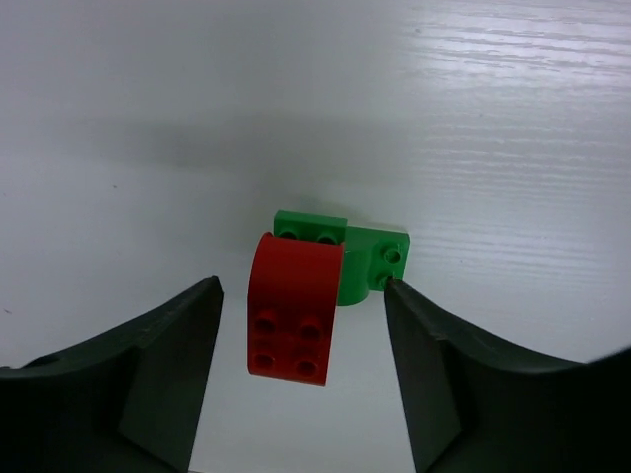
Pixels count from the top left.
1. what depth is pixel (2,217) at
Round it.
Depth: 23cm.
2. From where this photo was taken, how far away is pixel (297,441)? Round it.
Approximately 28cm.
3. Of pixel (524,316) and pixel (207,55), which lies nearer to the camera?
Pixel (207,55) is closer.
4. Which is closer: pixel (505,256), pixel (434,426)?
Pixel (434,426), it seems.
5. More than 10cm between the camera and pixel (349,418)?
yes
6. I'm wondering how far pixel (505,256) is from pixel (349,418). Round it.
Best guess: 15cm.
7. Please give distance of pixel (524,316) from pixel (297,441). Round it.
About 18cm, straight-line.
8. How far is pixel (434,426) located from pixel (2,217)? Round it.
26cm
